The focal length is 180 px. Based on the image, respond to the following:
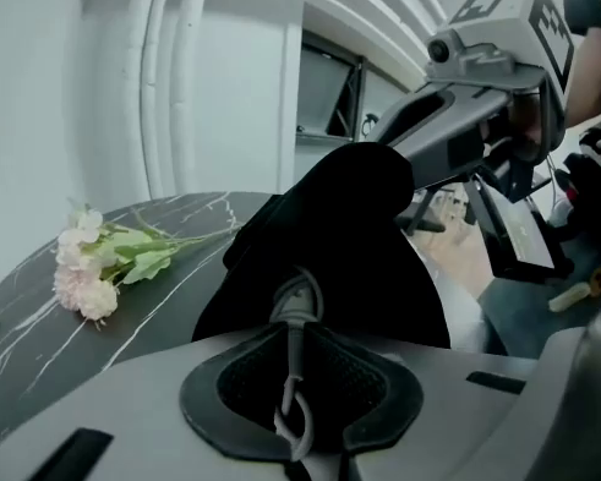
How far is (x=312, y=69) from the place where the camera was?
1.180m

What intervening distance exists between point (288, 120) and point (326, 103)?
934 mm

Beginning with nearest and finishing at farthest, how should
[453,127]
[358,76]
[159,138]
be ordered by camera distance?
[453,127]
[159,138]
[358,76]

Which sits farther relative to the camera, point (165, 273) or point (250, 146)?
point (250, 146)

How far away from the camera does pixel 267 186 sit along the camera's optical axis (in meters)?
1.084

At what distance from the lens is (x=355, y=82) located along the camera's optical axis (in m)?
1.409

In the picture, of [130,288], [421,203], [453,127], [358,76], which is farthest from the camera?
[358,76]

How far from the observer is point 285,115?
37.10 inches

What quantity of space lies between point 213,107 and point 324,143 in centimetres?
111.4

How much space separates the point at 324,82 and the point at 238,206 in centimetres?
166.5

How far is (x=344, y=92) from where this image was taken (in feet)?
4.995

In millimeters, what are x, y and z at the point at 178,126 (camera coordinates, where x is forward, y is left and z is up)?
(527, 441, 411)

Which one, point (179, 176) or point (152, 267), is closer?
point (152, 267)

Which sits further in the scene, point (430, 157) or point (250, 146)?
point (250, 146)

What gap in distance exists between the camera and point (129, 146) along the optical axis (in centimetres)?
44.7

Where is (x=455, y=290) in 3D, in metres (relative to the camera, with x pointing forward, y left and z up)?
(0.206, -0.209, -0.069)

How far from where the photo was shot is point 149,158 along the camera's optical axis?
0.524 m

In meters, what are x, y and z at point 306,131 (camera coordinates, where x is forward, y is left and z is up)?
(1.702, -0.068, 1.101)

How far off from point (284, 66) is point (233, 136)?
51.9 cm

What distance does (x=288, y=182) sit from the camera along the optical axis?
1.174 m

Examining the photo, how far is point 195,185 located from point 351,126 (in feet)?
5.331

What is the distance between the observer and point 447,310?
0.582 ft

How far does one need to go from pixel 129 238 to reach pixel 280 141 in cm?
102.2
